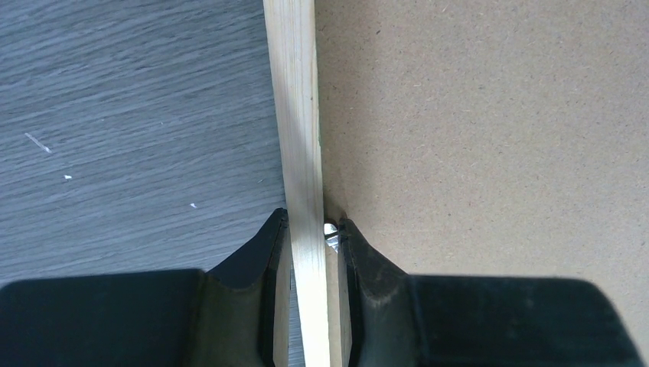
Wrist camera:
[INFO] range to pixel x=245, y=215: 162 millimetres
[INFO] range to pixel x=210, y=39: 118 millimetres
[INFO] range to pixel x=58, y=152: 141 millimetres
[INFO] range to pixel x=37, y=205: 157 millimetres
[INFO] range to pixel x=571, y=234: 163 millimetres
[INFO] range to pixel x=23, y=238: 168 millimetres
